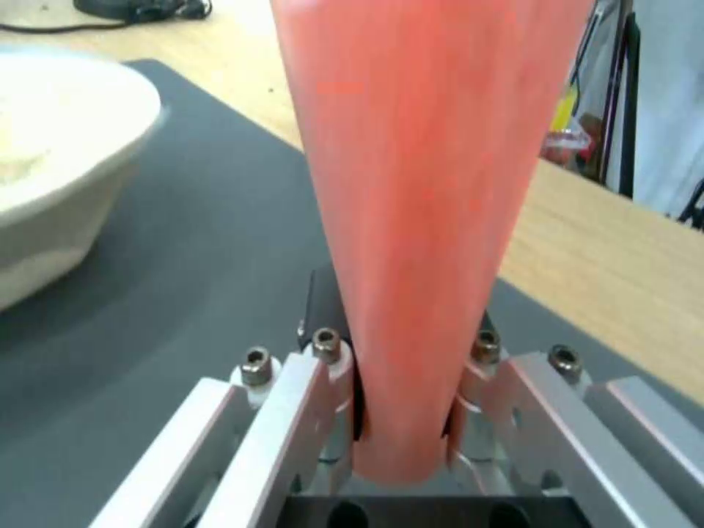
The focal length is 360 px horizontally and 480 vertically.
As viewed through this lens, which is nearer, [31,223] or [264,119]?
[31,223]

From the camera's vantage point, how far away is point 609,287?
1.010ft

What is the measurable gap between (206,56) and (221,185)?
0.282m

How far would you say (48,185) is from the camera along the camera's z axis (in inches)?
5.96

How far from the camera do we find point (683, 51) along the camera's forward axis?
1.852m

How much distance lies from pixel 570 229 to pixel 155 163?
403 millimetres

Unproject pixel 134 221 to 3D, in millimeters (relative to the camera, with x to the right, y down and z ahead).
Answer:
(-166, -23, 267)

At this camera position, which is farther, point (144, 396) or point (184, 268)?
point (184, 268)

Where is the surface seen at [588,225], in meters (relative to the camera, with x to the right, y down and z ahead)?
(0.244, -0.028, 0.370)

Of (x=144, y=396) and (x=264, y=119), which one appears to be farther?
(x=264, y=119)

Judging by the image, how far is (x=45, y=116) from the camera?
233 mm

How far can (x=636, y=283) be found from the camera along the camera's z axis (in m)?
0.319

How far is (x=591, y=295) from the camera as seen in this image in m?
0.298

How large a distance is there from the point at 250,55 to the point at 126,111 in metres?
0.358

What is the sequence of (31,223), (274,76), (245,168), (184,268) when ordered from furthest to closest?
(274,76) > (245,168) > (184,268) > (31,223)

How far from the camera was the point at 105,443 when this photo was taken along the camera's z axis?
17.1cm

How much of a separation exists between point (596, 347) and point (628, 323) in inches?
2.26

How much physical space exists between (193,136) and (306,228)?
16.0 cm

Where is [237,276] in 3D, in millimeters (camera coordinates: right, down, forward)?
(-83, 8, 252)

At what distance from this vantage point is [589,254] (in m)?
0.337

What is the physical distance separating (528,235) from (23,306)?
0.387 m

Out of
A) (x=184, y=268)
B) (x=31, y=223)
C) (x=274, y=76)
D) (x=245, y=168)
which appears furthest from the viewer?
(x=274, y=76)

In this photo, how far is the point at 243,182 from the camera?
1.066 ft
